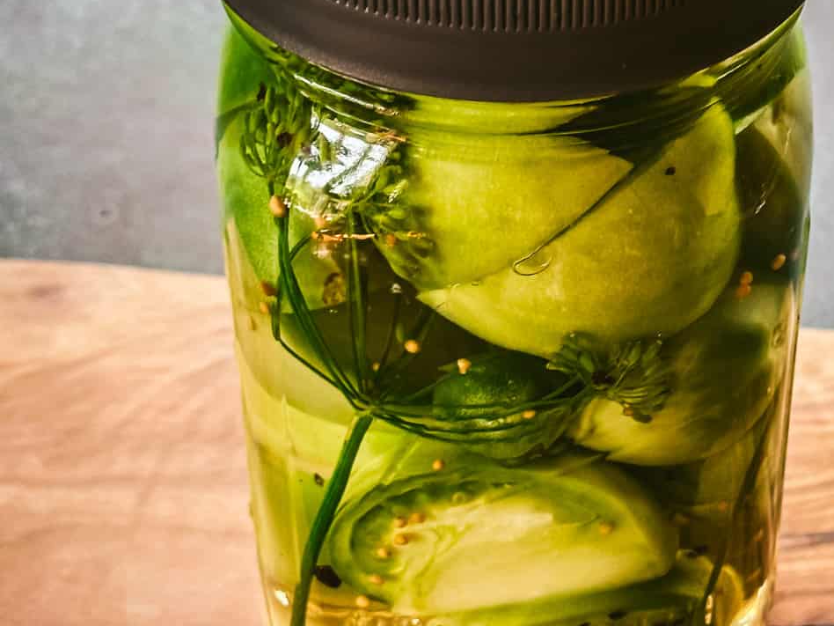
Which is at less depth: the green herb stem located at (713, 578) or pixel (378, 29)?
Looks like pixel (378, 29).
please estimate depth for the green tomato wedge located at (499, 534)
About 42.5 centimetres.
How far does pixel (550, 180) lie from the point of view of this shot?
It's roughly 39.3 centimetres from the lens.
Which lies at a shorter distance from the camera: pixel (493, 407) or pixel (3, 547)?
Pretty sure it's pixel (493, 407).
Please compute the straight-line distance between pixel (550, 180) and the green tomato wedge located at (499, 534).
Around 6.4 centimetres, point to point.
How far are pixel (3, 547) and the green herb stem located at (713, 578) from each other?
roughly 14.2 centimetres
